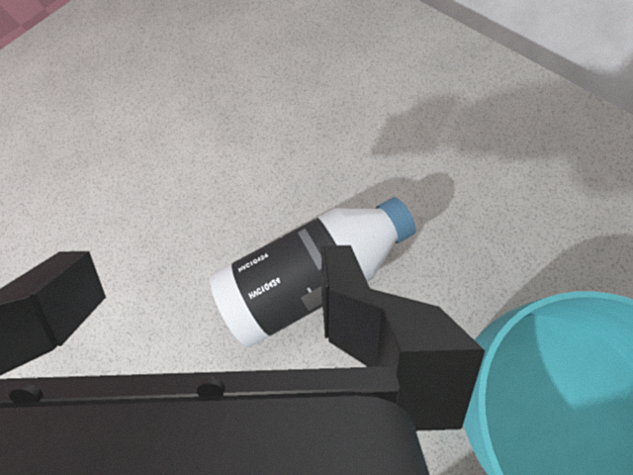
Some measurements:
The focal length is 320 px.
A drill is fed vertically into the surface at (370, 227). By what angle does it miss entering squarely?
29 degrees.
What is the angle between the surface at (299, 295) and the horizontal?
41 degrees.
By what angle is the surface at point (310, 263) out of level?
11 degrees.
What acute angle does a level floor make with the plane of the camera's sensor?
19 degrees.
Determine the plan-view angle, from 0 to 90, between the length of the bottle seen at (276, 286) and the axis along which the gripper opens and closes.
27 degrees.
